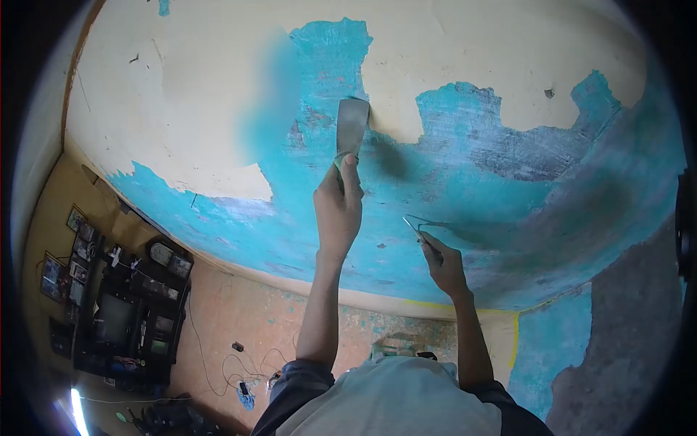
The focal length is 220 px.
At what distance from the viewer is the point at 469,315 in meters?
0.406

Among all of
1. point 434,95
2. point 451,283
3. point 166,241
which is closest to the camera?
point 434,95

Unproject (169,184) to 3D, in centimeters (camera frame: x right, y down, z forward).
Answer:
(-68.5, -15.2, 62.0)

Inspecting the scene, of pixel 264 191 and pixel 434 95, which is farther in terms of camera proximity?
pixel 264 191

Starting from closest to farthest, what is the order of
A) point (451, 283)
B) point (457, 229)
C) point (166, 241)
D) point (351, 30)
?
point (351, 30), point (451, 283), point (457, 229), point (166, 241)

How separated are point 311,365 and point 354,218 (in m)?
0.265

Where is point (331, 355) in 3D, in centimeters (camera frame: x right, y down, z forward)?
(-4.0, 24.0, 36.2)

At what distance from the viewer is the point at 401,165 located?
0.360 m

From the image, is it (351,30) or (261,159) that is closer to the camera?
(351,30)

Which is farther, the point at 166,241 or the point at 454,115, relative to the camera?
the point at 166,241

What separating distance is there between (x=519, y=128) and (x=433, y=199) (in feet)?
0.736

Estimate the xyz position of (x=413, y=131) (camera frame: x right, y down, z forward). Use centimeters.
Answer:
(8.7, -13.4, 29.1)

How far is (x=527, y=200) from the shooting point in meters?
0.337

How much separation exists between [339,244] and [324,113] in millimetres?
191

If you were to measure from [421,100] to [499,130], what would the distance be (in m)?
0.120

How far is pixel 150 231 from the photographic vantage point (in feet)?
6.067

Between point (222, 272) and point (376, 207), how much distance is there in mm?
2556

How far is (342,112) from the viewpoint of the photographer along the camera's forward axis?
0.268m

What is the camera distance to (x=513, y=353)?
1.066 metres

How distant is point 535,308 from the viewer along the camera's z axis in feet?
3.173

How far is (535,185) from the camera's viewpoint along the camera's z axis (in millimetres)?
297

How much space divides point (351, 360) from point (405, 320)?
0.628 meters

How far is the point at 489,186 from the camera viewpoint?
0.342m
